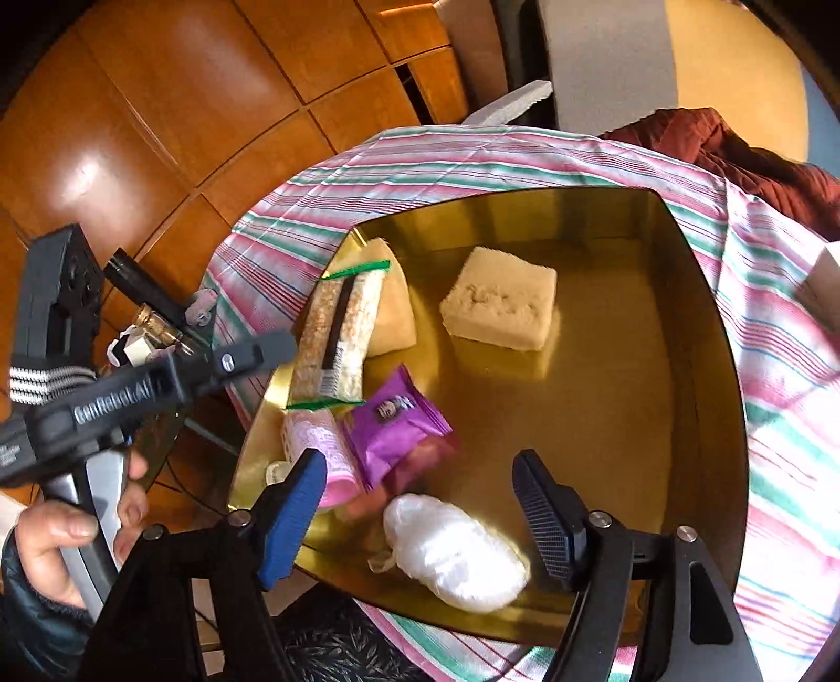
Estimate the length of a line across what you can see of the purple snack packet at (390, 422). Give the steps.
True span ≈ 5.2 cm
Opposite edges: (353, 449), (425, 398)
Span in the image = √((425 − 353)² + (449 − 398)²) = 88 px
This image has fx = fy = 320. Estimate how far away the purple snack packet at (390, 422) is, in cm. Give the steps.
Distance = focal length × true span ÷ span in the image = 320 × 5.2 ÷ 88 = 18.9 cm
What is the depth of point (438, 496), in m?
0.181
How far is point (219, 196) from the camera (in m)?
0.614
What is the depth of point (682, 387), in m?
0.148
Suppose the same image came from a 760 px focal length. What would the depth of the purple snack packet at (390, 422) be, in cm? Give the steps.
Distance = focal length × true span ÷ span in the image = 760 × 5.2 ÷ 88 = 44.9 cm
